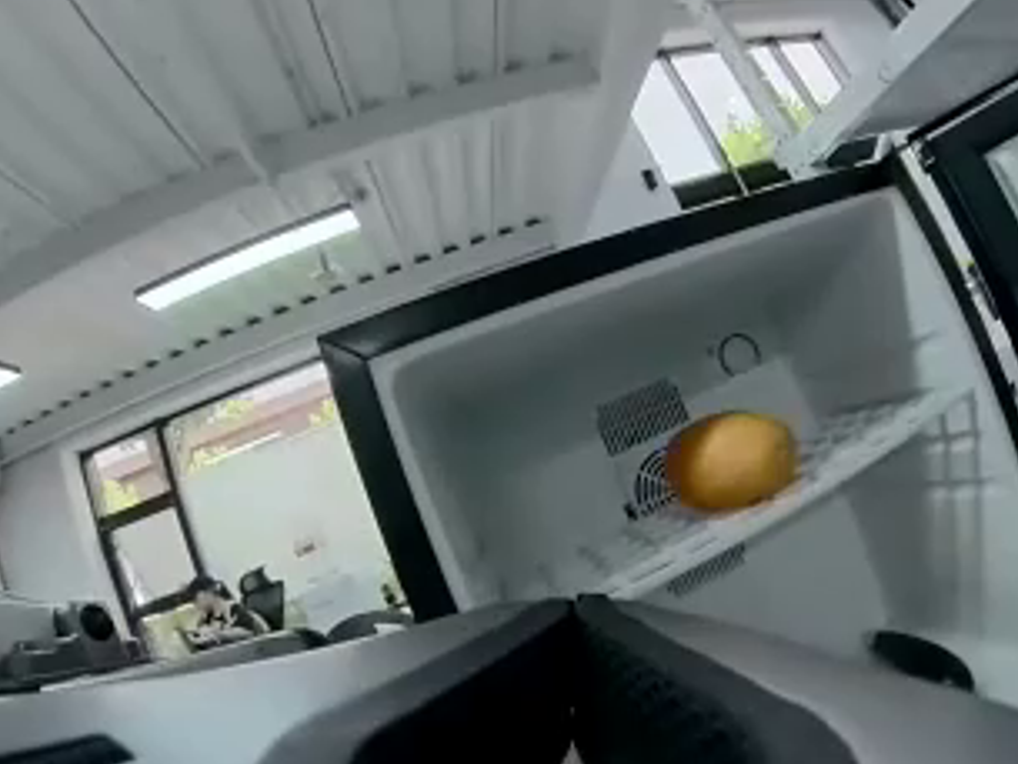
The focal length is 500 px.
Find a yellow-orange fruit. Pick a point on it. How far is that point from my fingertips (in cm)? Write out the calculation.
Where the fingertips would meet: at (547, 584), depth ≈ 10.7 cm
Yellow-orange fruit: at (732, 465), depth ≈ 28.4 cm
Ahead = object depth - fingertip depth = 28.4 - 10.7 = 17.7 cm
Right of the fingertips ≈ 9.7 cm
Down from the fingertips ≈ 1.6 cm
Straight-line distance = sqrt(ahead^2 + right^2 + down^2) = sqrt(17.7^2 + 9.7^2 + 1.6^2) = 20.2 cm
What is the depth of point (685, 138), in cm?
496.1
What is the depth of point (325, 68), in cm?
178.9
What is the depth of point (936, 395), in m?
0.332
